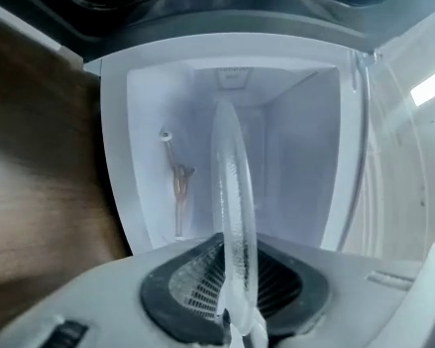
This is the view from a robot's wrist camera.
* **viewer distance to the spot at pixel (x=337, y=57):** 0.07 meters
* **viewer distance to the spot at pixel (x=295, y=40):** 0.07 meters
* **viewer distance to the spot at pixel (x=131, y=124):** 0.10 meters
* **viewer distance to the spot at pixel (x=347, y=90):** 0.08 meters
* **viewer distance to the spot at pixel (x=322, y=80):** 0.10 meters
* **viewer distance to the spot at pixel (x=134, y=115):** 0.11 meters
